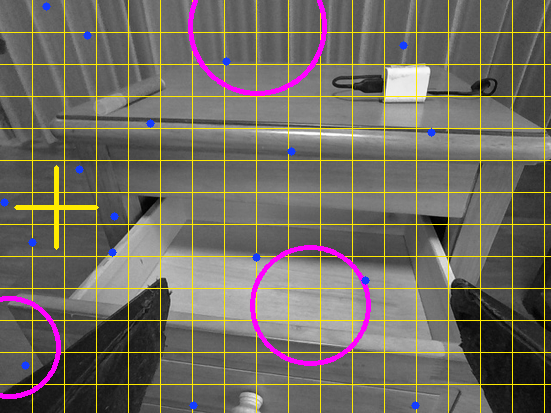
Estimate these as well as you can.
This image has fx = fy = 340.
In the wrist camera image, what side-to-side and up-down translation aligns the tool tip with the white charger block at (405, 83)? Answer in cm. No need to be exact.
right by 13cm, then up by 1cm
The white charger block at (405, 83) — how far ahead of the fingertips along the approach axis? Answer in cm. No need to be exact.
around 30cm
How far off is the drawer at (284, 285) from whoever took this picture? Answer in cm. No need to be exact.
around 41cm
